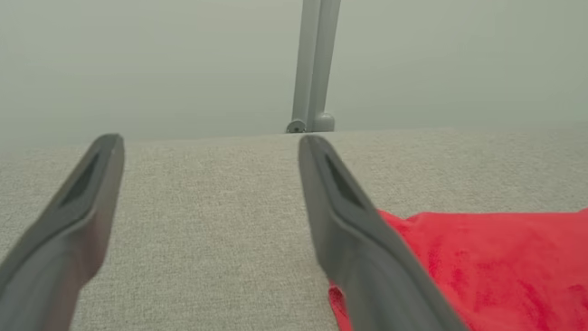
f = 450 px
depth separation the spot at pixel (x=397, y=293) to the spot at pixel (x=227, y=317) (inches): 8
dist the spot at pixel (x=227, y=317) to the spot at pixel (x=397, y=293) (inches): 9
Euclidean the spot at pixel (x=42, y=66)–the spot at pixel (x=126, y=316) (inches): 22
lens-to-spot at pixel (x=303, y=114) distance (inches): 34
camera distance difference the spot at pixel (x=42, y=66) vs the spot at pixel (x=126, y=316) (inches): 15
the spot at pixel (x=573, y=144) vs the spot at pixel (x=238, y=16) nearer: spot at pixel (x=573, y=144)
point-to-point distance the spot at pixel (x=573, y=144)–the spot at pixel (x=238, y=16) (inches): 19
